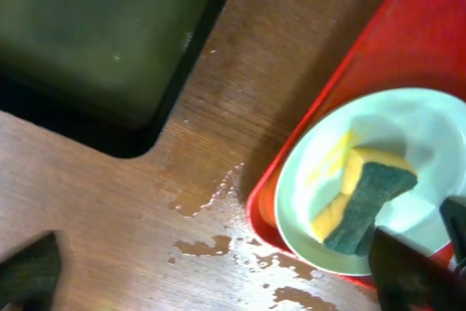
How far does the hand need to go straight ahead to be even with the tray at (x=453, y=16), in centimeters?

18.1

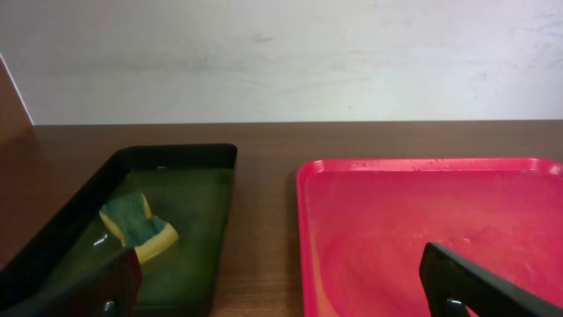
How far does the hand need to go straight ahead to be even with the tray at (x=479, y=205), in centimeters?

24.0

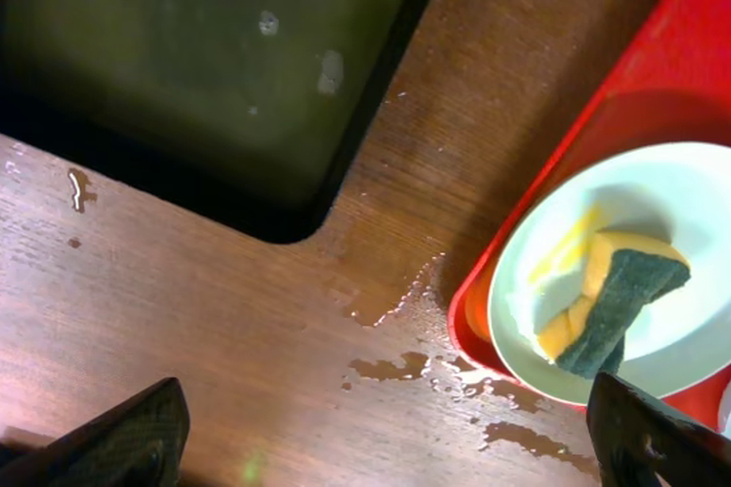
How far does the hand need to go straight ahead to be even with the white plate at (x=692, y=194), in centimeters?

17.3

